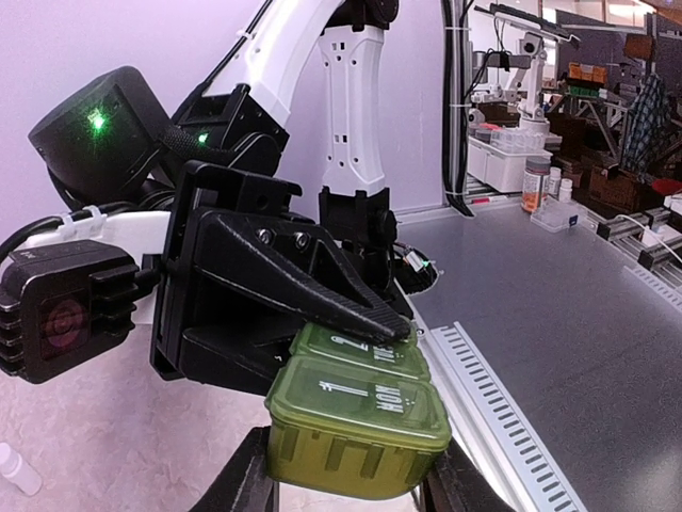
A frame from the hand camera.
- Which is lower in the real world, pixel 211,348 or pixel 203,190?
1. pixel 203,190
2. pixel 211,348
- 2
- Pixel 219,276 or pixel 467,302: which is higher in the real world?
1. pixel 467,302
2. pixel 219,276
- 2
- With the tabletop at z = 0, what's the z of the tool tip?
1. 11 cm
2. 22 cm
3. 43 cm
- 2
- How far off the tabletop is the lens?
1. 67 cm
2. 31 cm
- 2
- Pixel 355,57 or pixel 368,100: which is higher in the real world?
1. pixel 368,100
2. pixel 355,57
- 2
